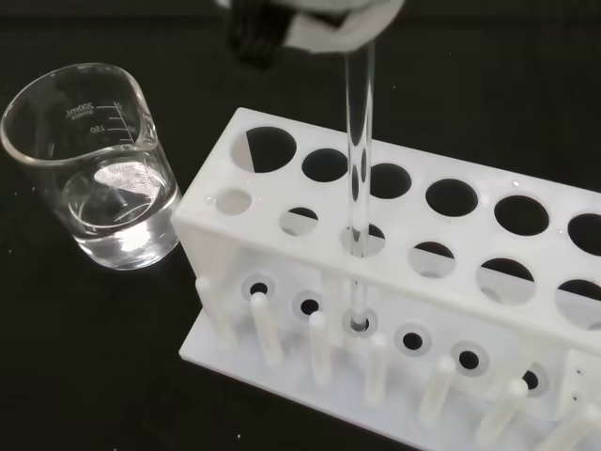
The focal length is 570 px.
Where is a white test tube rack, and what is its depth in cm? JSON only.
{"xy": [466, 328], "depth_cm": 29.6}
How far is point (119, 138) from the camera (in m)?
0.33
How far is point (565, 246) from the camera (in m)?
0.23
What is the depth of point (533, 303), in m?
0.21
